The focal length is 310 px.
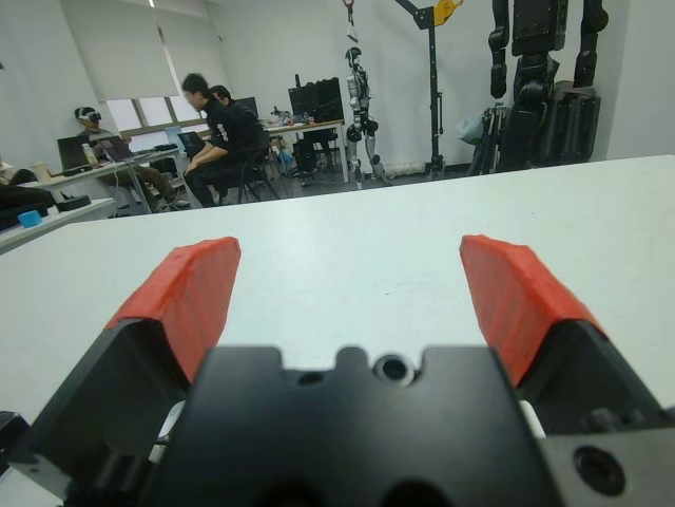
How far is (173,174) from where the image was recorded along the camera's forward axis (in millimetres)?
3067

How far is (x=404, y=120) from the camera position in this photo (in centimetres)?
241.9

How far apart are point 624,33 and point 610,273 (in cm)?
188.3

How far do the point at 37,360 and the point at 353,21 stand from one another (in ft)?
8.810

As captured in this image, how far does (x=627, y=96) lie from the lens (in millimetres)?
1481

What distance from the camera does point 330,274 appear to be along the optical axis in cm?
36.0

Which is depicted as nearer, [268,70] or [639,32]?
[639,32]

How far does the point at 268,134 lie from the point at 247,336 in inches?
99.53

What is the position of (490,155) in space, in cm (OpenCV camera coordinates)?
(92.7, -76.3, 203.5)

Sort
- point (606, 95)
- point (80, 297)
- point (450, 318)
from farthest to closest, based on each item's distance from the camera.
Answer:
point (606, 95) → point (80, 297) → point (450, 318)

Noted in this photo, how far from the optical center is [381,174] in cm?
248.6

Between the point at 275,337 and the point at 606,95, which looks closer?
the point at 275,337

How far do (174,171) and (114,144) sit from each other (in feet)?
2.950

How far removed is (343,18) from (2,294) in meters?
2.592

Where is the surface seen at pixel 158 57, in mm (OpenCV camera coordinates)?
(-1987, -2269, 3264)

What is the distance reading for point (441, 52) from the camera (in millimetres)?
2173

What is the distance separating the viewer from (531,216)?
0.429m

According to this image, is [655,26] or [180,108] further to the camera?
[180,108]

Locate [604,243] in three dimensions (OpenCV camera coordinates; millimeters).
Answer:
(274, -32, 333)

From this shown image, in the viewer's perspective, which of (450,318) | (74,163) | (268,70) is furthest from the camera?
(268,70)

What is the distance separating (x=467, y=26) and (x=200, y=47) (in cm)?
314.2

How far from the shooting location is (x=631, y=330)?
0.221 m

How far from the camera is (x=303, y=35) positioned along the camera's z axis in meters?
2.987
